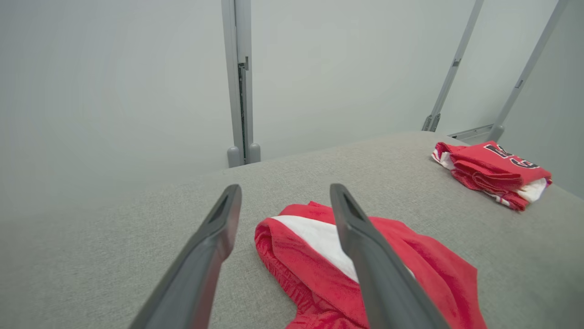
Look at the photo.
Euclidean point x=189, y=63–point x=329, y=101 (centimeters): 47.0
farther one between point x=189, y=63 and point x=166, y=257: point x=189, y=63
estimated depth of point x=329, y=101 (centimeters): 81.1
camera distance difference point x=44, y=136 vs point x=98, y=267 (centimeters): 26.6
